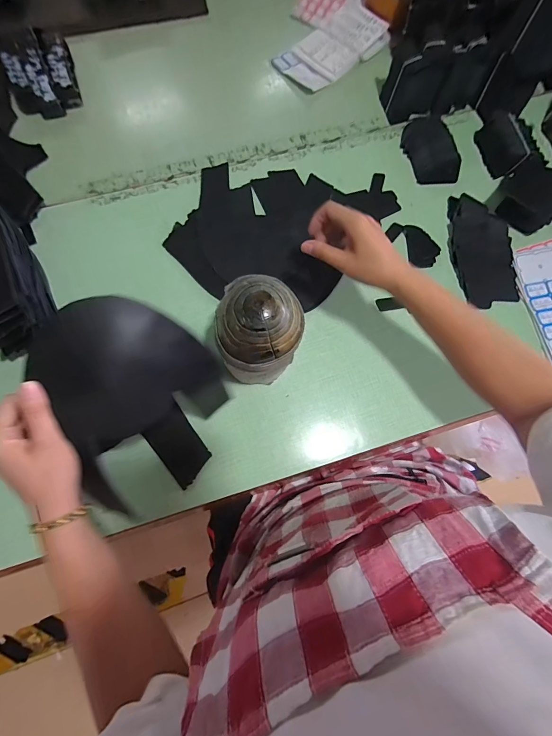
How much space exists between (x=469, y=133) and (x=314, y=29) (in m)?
0.359

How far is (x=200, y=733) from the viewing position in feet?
0.637

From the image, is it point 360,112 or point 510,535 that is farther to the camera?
point 360,112

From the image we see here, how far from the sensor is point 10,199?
0.545 meters

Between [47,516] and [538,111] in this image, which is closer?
[47,516]

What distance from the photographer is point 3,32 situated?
60.1 centimetres

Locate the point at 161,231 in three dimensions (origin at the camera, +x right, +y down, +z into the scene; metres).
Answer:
(-0.186, -0.221, 0.567)

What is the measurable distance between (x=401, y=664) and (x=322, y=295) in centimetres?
45.3

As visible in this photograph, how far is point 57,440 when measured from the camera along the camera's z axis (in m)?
0.327

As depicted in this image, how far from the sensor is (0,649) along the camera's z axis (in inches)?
41.38

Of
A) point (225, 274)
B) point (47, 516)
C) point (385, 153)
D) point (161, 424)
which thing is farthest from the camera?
point (385, 153)

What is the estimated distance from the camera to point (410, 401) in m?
0.512

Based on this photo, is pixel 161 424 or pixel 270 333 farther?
pixel 161 424

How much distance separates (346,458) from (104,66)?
81.5 centimetres

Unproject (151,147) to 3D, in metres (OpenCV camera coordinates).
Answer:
(-0.220, -0.391, 0.618)

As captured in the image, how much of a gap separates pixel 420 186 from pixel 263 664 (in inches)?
26.70

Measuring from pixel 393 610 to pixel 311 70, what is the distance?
831 millimetres

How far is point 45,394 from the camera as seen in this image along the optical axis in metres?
0.325

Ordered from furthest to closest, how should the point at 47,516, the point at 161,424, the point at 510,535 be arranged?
the point at 161,424 > the point at 47,516 > the point at 510,535

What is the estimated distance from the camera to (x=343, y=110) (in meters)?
0.641

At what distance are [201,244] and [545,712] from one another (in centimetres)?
58.1

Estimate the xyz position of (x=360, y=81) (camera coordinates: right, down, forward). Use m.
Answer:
(0.158, -0.538, 0.655)

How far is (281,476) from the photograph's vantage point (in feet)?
1.601
